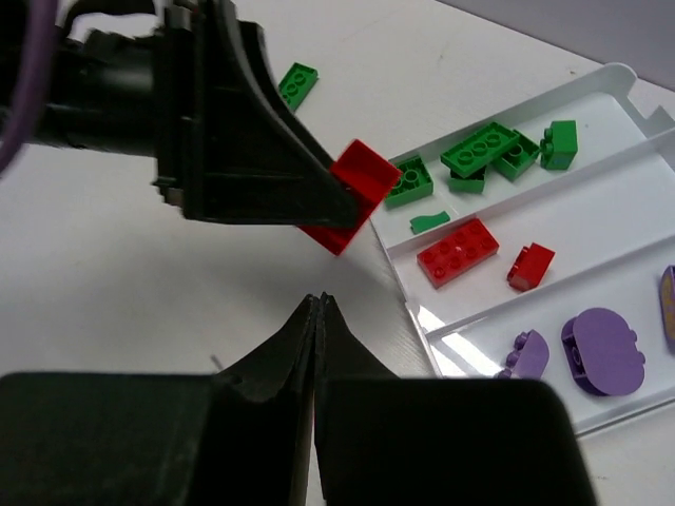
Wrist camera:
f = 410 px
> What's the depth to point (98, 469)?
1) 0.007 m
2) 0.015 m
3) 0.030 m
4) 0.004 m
3)
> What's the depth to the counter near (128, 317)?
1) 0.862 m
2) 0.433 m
2)
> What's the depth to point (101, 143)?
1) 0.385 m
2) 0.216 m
2)
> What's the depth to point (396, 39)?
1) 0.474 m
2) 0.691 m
1)
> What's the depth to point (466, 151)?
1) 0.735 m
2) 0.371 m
2)
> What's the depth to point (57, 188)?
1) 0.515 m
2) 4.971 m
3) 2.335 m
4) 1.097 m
1)
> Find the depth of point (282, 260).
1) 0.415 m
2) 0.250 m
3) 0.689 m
1)
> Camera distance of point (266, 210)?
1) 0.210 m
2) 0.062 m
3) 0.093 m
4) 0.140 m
1)
